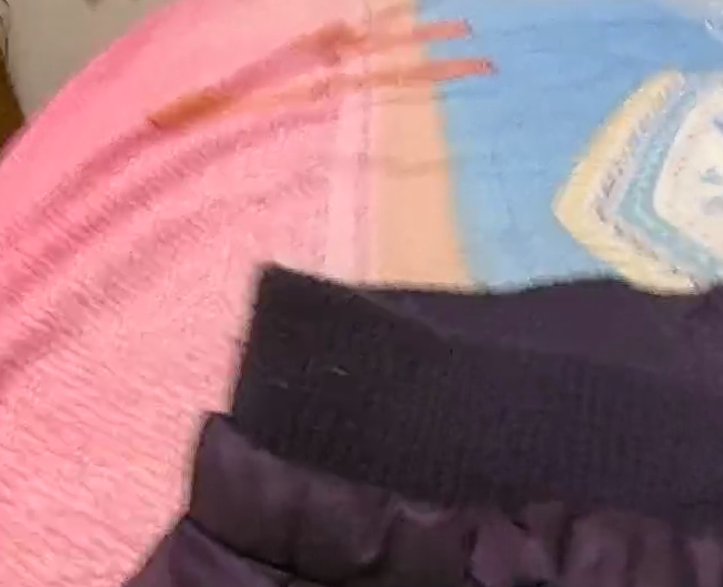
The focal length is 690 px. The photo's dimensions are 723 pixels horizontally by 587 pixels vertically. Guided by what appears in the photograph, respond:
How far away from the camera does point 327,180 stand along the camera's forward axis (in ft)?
1.327

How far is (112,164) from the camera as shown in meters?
0.479

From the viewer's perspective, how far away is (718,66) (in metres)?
0.479

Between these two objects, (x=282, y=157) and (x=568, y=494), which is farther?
(x=282, y=157)

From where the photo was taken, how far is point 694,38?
539 mm

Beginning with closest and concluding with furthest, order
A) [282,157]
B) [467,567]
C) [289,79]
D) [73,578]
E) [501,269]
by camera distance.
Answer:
[467,567]
[73,578]
[501,269]
[282,157]
[289,79]

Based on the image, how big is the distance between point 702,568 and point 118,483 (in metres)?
0.216

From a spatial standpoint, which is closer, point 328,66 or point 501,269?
point 501,269

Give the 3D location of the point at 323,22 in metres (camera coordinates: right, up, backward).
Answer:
(-0.055, 0.292, -0.700)

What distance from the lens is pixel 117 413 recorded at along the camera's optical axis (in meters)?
0.284

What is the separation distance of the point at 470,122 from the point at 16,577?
1.199ft

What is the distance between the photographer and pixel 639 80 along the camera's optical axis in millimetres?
465

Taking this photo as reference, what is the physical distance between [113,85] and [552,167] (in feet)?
1.664

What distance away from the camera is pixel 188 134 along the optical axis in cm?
49.0

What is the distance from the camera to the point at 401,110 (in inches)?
18.52

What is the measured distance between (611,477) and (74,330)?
0.272 metres

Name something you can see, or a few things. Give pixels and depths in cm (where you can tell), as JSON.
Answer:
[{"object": "ribbed knit band", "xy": [572, 396]}, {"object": "pink blanket", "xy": [16, 387], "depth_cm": 30.8}]

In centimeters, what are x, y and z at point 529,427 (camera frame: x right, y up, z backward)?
(4.0, -3.2, -15.7)
